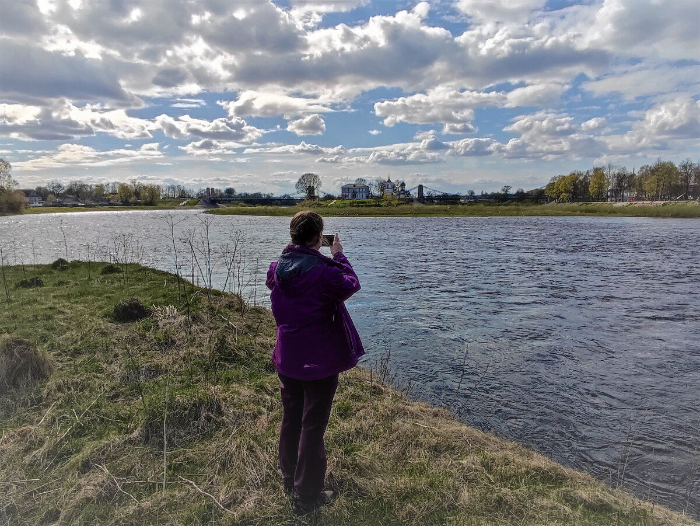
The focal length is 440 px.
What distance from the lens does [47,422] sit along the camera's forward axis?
5.38 m

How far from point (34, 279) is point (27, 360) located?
972 centimetres

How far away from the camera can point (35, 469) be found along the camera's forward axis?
4.48 metres

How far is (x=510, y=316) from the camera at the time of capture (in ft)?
44.4

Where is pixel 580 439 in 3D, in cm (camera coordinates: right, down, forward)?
(341, 262, 657)

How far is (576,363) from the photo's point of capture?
379 inches

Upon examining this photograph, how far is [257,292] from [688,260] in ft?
82.6

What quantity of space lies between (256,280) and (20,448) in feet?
42.4

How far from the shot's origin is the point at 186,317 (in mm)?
9711

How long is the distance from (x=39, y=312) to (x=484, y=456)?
10429 millimetres

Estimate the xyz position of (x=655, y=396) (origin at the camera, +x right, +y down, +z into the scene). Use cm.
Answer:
(553, 240, 801)

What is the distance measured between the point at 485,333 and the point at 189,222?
63328 mm

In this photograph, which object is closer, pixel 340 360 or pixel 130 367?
pixel 340 360

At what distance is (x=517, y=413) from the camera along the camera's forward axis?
7.34m

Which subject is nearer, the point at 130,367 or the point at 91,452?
the point at 91,452

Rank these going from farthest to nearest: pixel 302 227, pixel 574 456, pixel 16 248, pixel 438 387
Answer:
1. pixel 16 248
2. pixel 438 387
3. pixel 574 456
4. pixel 302 227

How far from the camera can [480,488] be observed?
4.36 metres

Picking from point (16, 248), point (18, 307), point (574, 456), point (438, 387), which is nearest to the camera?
point (574, 456)

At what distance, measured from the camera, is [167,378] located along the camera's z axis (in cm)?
673

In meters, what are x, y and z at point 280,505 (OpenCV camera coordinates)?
(-0.63, 2.20, 4.03)

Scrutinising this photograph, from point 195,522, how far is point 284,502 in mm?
780

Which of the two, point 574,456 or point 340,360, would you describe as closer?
point 340,360

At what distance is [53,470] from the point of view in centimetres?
444
